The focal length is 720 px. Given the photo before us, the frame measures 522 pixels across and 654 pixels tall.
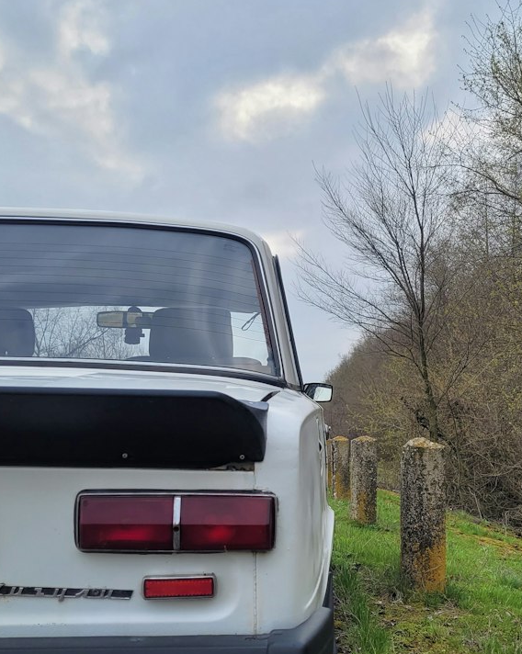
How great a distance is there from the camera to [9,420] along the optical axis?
186cm

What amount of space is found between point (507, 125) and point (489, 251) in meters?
2.81

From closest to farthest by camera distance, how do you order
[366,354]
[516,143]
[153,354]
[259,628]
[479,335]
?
[259,628] < [153,354] < [516,143] < [479,335] < [366,354]

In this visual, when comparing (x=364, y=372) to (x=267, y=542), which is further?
(x=364, y=372)

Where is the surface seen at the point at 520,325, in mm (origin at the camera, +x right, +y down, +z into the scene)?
(4612, -25, 12494)

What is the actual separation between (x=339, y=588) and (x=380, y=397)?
14.5m

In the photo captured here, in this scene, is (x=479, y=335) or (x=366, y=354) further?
(x=366, y=354)

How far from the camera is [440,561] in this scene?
492cm

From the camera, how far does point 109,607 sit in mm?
1921

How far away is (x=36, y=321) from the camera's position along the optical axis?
2805mm

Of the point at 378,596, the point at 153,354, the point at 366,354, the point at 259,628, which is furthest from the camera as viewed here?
the point at 366,354

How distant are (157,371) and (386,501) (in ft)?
40.8

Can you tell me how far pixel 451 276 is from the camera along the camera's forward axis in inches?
683

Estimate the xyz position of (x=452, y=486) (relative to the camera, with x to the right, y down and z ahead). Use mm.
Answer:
(4559, 3795, 16587)

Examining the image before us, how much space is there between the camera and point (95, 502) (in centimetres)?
193

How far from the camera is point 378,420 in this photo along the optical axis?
1918cm

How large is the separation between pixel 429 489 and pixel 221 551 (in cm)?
332

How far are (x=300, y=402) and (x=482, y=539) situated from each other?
7.83m

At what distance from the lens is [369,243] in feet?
58.2

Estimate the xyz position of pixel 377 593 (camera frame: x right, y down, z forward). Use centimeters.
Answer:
(84, 193, 501)

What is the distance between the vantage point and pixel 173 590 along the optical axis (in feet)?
6.26

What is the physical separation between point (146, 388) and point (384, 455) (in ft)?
64.3

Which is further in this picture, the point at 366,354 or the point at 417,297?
the point at 366,354
